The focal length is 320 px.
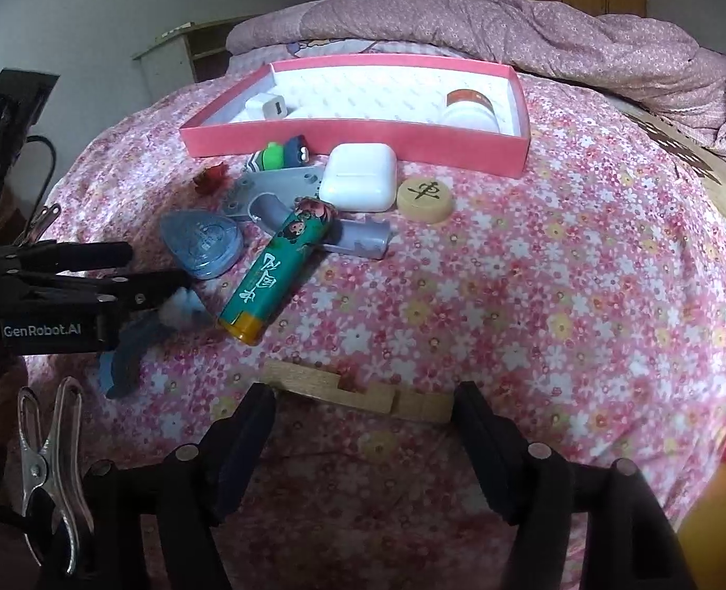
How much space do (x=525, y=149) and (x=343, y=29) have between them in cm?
76.6

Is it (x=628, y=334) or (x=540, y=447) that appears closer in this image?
(x=540, y=447)

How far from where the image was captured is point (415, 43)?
0.616 meters

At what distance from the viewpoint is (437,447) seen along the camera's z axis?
11.0 cm

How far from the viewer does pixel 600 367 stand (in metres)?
0.114

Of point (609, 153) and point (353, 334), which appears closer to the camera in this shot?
point (353, 334)

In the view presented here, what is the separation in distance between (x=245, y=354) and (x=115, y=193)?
275 millimetres

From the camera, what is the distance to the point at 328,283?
0.158 metres

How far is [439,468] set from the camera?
0.105 m

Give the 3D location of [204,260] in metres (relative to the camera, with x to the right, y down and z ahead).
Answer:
(-0.088, -0.019, 0.164)

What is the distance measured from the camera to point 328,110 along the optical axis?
0.261m

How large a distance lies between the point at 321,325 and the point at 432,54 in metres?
0.796

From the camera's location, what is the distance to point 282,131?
0.675 feet

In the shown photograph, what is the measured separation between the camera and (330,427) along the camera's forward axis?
0.119 metres

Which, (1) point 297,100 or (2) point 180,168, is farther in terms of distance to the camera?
(1) point 297,100

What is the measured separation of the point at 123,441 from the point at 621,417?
0.768 feet

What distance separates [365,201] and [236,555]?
179mm

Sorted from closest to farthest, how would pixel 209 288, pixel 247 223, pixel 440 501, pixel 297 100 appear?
pixel 440 501
pixel 209 288
pixel 247 223
pixel 297 100

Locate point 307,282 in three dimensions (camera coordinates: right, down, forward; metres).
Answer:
(-0.028, -0.006, 0.160)

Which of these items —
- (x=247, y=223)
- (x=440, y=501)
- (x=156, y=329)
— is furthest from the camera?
(x=247, y=223)

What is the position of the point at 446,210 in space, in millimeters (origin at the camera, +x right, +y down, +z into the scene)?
(46, -46, 168)

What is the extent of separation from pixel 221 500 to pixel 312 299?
105 millimetres

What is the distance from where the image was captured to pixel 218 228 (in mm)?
171
